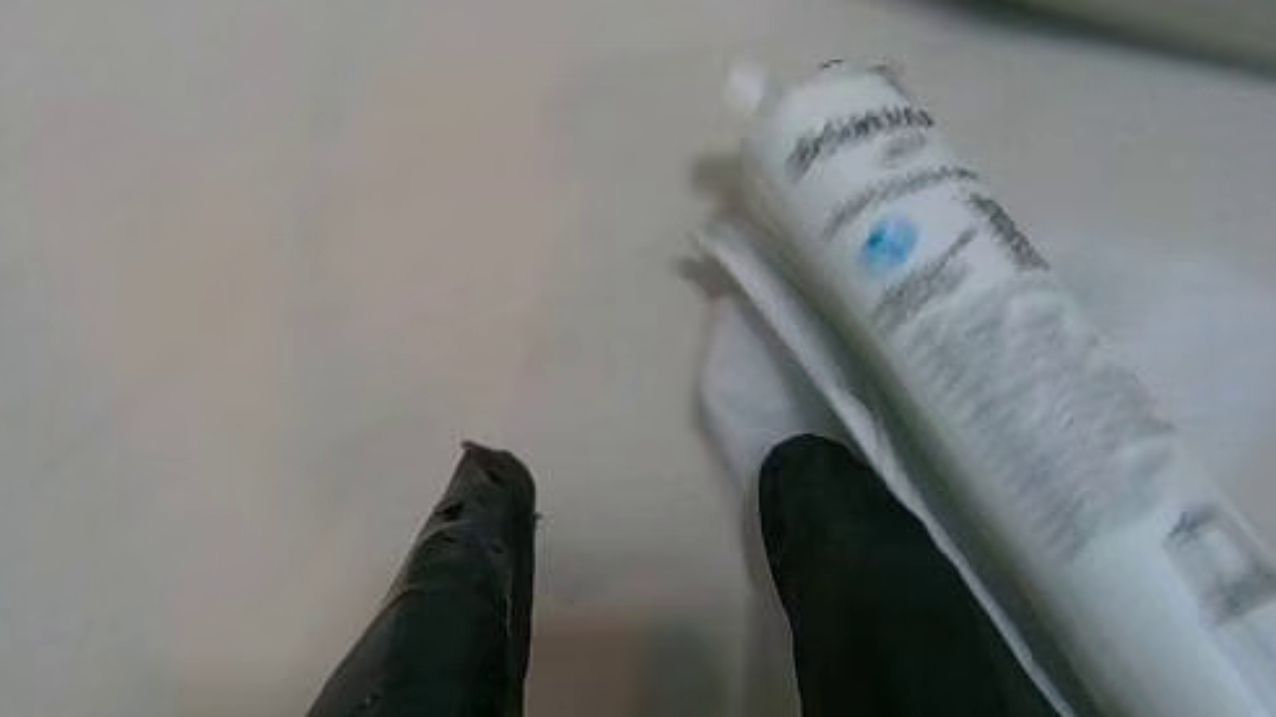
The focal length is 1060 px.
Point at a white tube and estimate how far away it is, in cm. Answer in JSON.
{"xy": [1222, 700], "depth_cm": 8.0}
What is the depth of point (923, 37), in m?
0.13
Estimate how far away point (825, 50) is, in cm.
13.7
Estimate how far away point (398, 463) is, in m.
0.13
